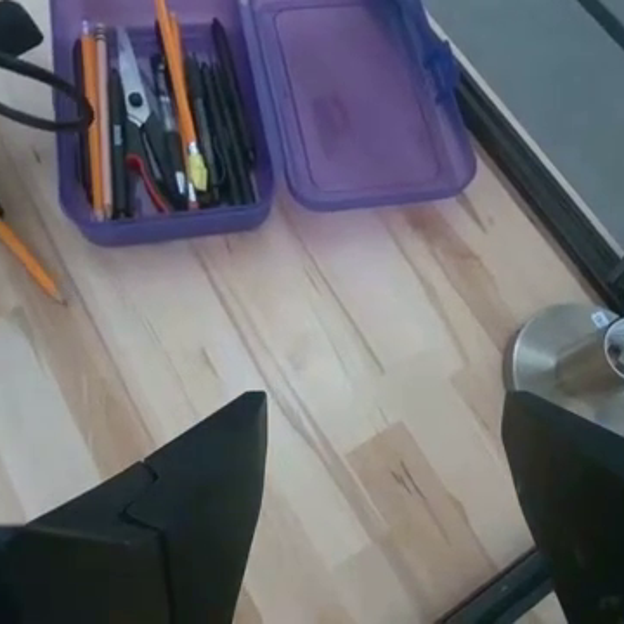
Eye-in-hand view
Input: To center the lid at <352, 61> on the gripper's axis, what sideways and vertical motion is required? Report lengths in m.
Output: The alignment correction needed for the lid at <352, 61> in gripper coordinates is 0.003 m to the right and 0.088 m up.
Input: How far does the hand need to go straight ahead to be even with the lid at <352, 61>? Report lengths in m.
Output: I'd say 0.408 m.
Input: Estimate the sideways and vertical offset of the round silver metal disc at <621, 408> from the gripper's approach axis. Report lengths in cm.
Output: Shift 17.1 cm to the right and 12.6 cm down.
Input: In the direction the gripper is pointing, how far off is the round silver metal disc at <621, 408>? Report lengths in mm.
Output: 219 mm or so.
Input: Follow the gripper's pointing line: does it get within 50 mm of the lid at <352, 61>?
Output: no
